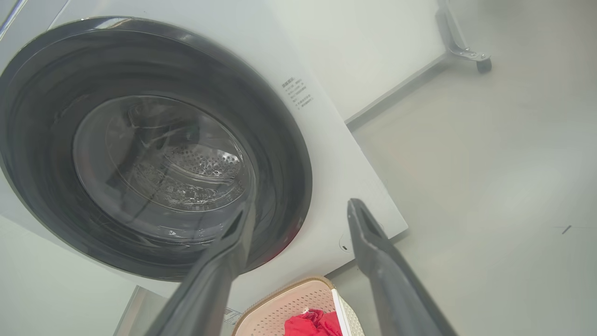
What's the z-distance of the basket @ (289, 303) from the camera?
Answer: Maybe 54.6 cm.
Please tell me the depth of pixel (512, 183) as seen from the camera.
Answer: About 45.5 cm from the camera.
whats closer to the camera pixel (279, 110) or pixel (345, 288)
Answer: I'd say pixel (279, 110).
